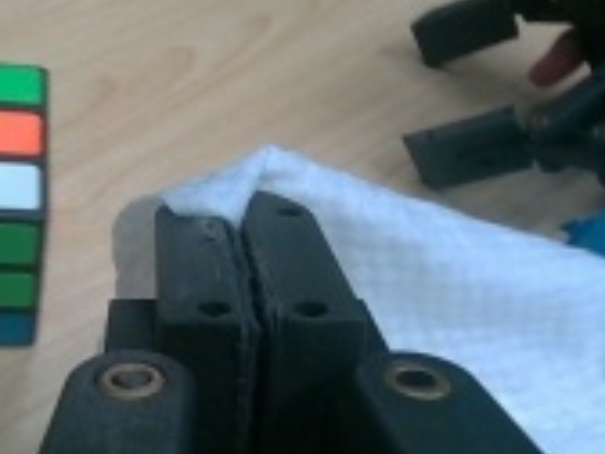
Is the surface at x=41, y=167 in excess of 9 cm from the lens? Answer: Yes.
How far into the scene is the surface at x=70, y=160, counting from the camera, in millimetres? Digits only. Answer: 263
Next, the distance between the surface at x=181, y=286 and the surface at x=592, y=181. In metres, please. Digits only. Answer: 0.289
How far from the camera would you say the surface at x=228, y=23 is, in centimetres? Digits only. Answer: 34.5
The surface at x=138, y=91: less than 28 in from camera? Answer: Yes.
